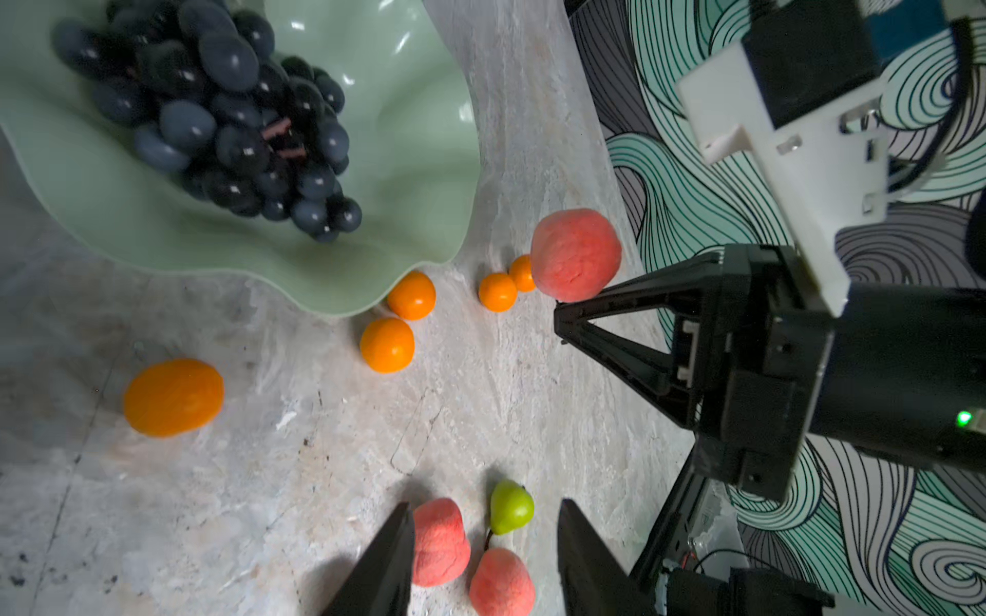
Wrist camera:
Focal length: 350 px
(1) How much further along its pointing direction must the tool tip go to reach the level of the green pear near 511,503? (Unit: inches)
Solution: 4.2
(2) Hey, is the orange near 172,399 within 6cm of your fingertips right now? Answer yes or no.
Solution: no
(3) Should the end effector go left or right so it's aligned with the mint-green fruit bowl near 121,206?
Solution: left
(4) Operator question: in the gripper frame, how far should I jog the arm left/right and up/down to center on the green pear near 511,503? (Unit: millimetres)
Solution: 21 right, 138 down
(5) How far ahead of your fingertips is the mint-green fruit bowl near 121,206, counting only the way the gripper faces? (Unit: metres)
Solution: 0.068
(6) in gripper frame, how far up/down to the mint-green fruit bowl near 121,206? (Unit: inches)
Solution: 2.6 up
